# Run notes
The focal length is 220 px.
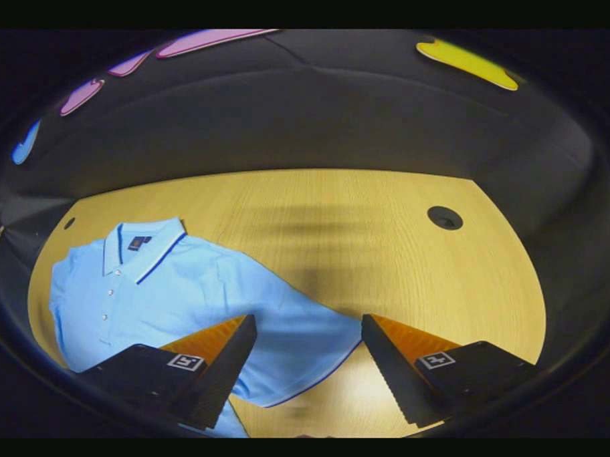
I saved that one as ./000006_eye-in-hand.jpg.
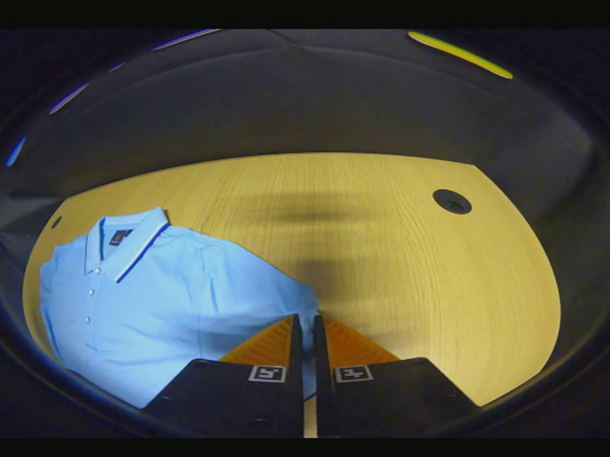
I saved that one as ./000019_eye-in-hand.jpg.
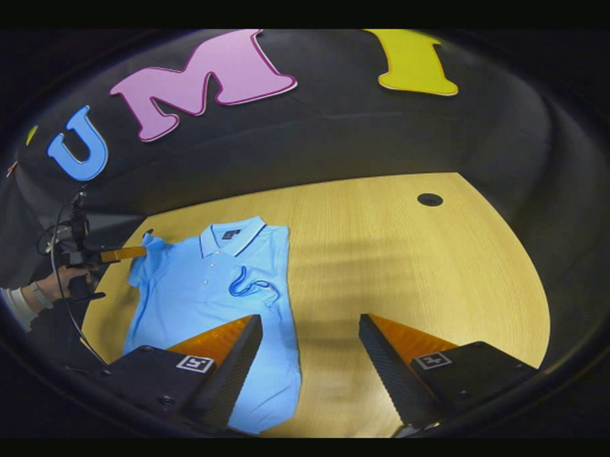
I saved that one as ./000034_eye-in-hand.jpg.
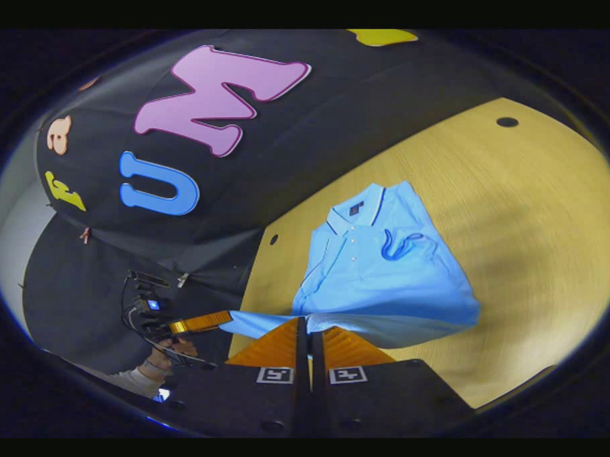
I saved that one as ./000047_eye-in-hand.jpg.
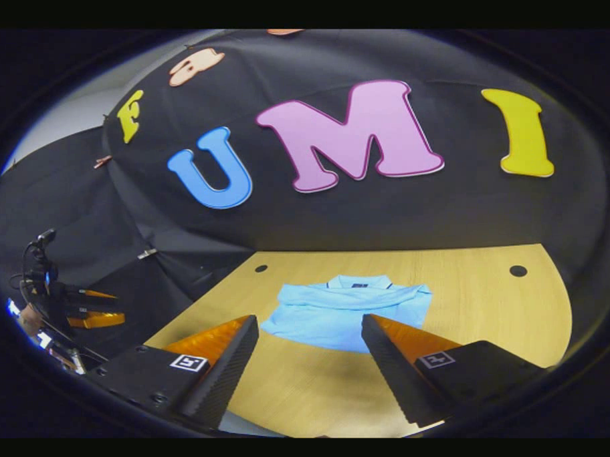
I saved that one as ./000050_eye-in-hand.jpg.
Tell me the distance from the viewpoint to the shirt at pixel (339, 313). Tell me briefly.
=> 49.5 cm from the camera.
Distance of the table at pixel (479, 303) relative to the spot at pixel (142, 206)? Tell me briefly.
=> Somewhere around 119.0 cm.
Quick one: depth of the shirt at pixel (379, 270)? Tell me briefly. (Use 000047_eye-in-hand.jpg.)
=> Around 35.0 cm.
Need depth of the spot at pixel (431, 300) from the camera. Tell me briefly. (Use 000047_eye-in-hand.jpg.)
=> 24.3 cm, roughly.
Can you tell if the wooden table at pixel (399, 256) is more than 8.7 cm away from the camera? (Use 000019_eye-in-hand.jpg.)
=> Yes
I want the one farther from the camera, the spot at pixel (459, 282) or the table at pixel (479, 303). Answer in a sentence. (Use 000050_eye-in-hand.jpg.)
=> The spot at pixel (459, 282) is further away.
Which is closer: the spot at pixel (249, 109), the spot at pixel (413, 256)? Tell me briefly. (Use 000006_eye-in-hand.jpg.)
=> The spot at pixel (413, 256).
